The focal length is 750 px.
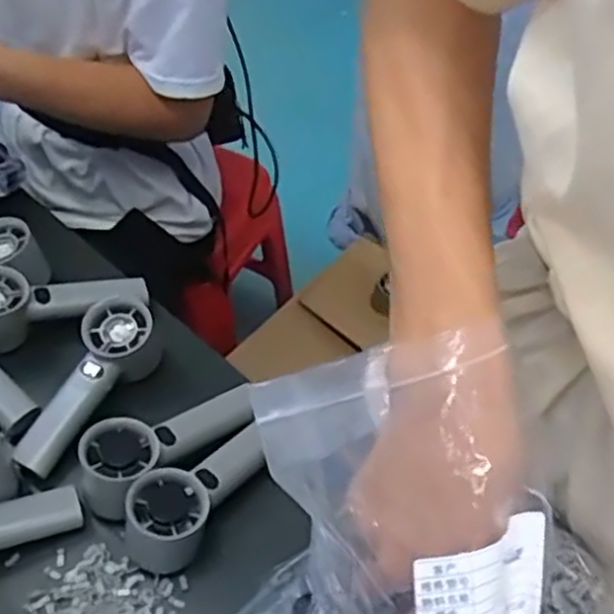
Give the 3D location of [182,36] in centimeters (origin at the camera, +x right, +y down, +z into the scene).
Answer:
(-12.3, -26.7, 75.7)

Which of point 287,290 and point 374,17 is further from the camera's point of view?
point 287,290

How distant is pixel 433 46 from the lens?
1.075 feet

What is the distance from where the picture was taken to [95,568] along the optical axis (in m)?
0.55

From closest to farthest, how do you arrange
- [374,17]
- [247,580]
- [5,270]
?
1. [374,17]
2. [247,580]
3. [5,270]

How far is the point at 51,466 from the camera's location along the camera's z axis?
58.3 centimetres

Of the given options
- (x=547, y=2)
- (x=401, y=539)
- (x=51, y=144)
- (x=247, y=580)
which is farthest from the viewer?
(x=51, y=144)

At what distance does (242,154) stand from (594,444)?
0.85 metres

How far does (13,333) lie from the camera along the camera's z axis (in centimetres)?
64.7

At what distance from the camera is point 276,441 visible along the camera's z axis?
30.2 centimetres

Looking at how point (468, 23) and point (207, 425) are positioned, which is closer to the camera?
point (468, 23)

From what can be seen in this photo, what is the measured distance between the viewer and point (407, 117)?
0.33 metres

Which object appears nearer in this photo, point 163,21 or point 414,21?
point 414,21

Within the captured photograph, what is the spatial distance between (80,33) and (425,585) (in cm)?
71.8

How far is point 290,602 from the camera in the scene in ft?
1.67

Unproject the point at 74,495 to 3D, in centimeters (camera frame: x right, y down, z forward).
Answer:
(-17.7, 14.3, 56.7)

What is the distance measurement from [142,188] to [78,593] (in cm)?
56.0

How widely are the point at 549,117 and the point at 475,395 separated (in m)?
0.11

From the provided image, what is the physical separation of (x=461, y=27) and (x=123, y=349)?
1.326ft

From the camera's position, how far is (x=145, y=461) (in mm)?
556

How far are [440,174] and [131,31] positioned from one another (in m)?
0.53

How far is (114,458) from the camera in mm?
549

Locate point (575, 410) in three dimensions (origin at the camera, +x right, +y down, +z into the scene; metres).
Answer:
(0.131, 0.050, 0.361)
